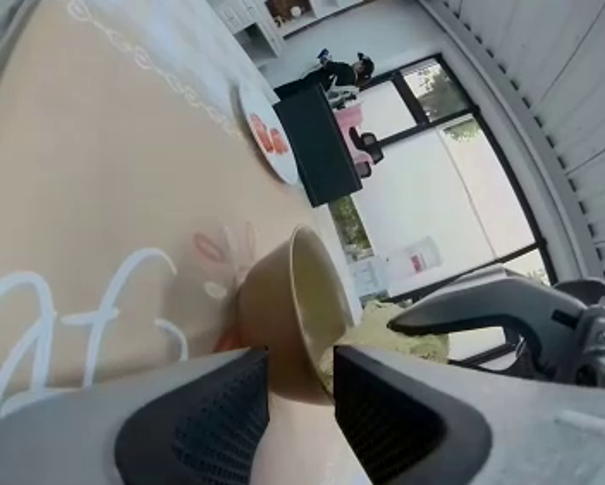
What's the depth to the scrubber near (x=415, y=339)? approximately 0.14m
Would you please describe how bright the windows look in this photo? Very bright, partly washed out
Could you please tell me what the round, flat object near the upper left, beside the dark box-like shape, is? It is a white plate with some orange-red pieces on it.
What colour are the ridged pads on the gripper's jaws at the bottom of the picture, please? Black
